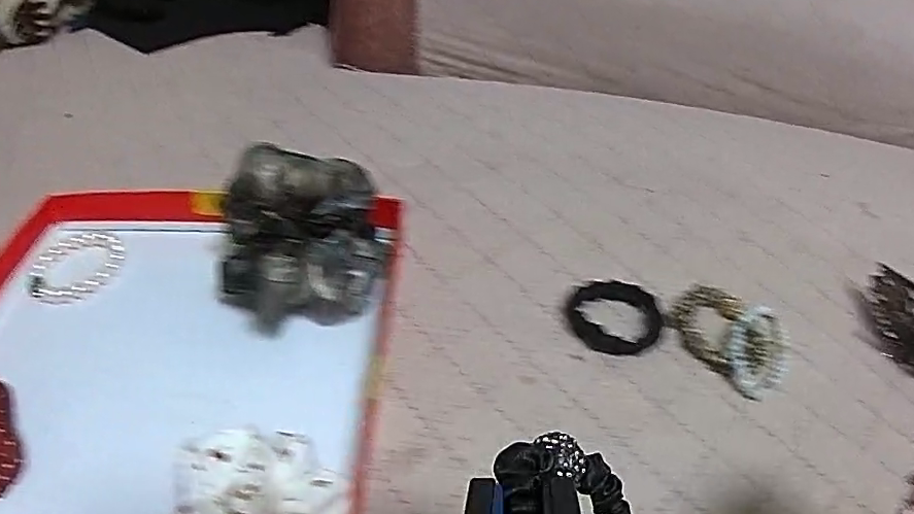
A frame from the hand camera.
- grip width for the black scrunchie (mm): 57
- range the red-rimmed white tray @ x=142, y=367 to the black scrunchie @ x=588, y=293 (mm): 251
